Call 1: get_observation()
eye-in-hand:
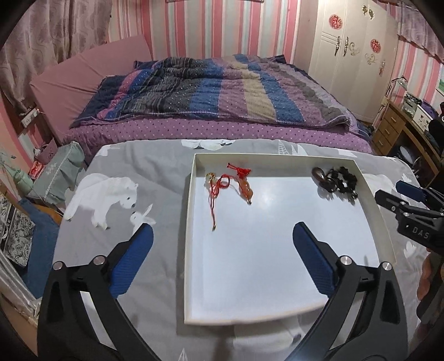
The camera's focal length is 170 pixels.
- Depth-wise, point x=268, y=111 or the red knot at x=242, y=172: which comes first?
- Should be the red knot at x=242, y=172.
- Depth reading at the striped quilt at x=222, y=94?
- It's about 99.6 centimeters away.
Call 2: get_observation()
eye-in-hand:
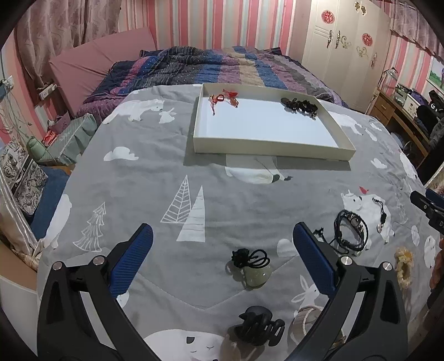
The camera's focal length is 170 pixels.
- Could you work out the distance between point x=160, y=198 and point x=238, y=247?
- Roughly 12.5 centimeters in a straight line.
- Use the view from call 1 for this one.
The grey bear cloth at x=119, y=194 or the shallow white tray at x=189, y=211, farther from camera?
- Farther: the grey bear cloth
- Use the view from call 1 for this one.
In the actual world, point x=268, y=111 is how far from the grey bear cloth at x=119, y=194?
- 85.5 centimeters or so.
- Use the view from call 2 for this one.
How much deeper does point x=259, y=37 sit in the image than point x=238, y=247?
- 180.4 centimeters, approximately.
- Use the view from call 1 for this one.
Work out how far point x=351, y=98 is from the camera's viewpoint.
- Somewhere near 180.3 centimeters.
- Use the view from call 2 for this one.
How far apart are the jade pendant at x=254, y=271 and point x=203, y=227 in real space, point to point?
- About 8.2 centimeters.
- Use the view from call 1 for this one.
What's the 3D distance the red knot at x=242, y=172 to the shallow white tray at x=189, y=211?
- 11.0 centimeters or so.
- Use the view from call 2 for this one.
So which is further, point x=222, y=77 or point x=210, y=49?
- Point x=210, y=49 sits farther back.
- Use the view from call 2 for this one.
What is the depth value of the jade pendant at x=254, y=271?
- Roughly 16.7 centimeters from the viewpoint.
